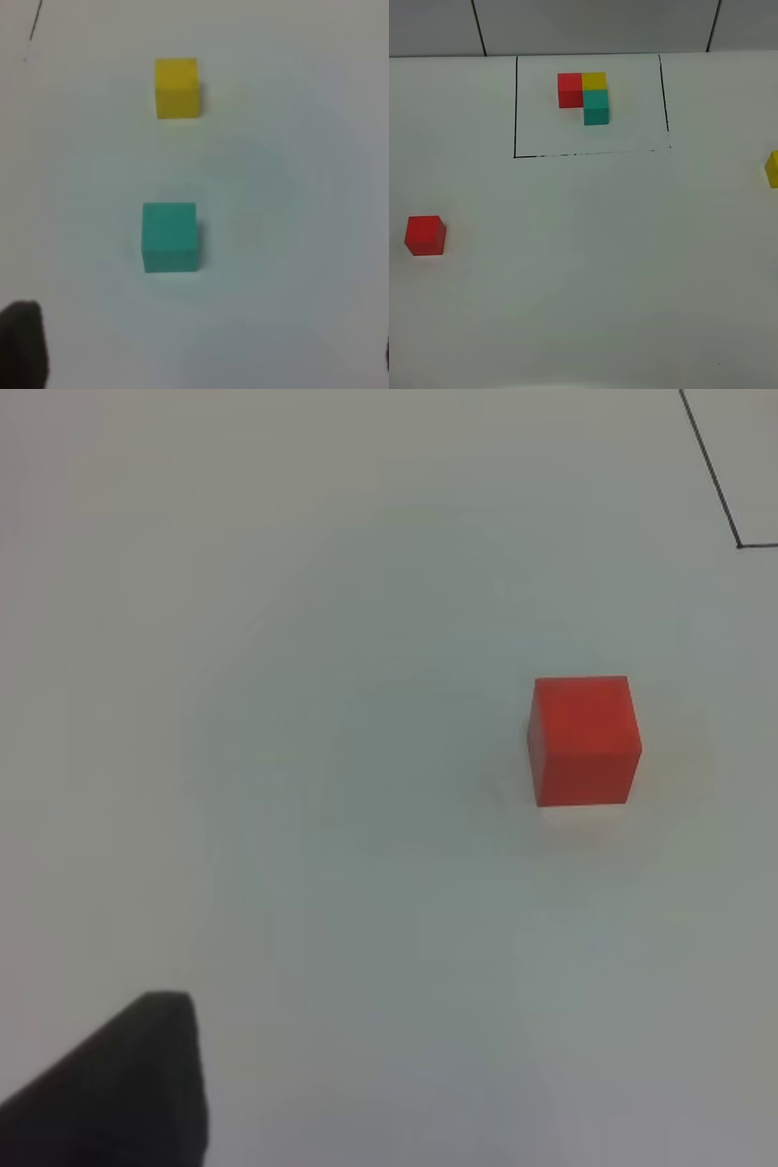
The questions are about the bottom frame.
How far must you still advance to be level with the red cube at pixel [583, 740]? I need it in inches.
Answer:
10.3in
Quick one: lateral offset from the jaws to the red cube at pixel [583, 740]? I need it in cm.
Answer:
right: 3.5cm
